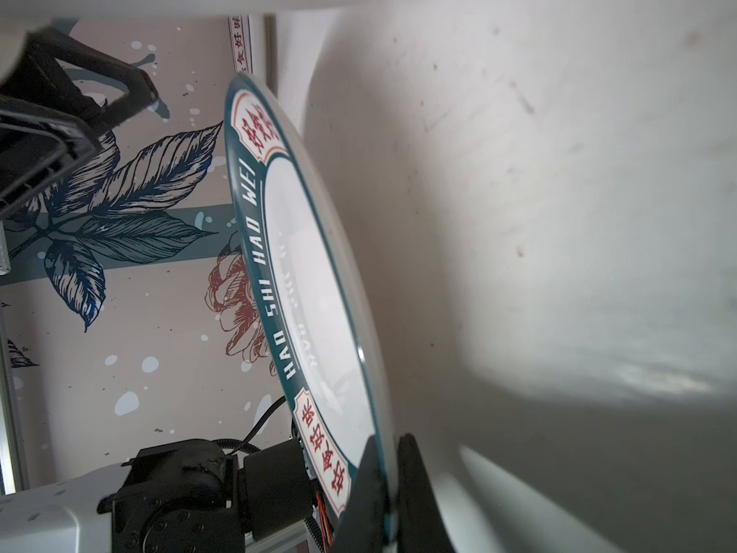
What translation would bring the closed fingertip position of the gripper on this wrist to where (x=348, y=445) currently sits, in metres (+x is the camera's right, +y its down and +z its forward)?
(-0.016, 0.029, 0.060)

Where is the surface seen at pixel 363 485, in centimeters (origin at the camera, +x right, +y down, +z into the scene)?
(-0.1, 4.5, 7.3)

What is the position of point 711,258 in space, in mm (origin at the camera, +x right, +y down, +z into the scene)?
(39, -2, 32)

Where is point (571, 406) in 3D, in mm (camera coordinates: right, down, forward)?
(36, 22, 53)

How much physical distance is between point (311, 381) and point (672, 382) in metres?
0.176

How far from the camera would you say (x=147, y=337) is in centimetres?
53.4

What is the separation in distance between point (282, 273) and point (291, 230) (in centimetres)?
3.7

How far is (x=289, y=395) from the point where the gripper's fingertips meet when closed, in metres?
0.136

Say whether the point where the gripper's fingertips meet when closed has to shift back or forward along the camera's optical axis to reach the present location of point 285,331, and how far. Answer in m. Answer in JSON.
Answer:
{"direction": "forward", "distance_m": 0.109}

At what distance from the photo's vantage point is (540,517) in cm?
6.5

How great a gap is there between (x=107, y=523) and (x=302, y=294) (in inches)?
8.00

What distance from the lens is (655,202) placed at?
0.115ft

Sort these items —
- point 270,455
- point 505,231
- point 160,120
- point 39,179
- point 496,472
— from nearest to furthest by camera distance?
1. point 505,231
2. point 496,472
3. point 39,179
4. point 270,455
5. point 160,120

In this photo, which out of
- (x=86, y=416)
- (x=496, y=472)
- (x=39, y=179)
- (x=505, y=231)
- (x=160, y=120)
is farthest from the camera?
(x=160, y=120)

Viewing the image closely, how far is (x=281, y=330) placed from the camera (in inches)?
8.20

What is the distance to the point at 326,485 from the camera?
0.172m

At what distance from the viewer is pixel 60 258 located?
1.640 ft

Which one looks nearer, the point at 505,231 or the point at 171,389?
the point at 505,231

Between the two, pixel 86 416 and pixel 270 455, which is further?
pixel 86 416

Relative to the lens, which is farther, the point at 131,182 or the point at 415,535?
the point at 131,182

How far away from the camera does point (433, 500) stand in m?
0.068

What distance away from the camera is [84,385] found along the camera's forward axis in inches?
19.90

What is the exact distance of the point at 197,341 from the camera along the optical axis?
55.8 cm

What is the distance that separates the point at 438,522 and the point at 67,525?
281mm

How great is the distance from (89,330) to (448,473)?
61.0cm

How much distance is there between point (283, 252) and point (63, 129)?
10.9 cm

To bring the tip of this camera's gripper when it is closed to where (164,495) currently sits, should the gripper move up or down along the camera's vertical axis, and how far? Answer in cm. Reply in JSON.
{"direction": "down", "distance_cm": 9.5}
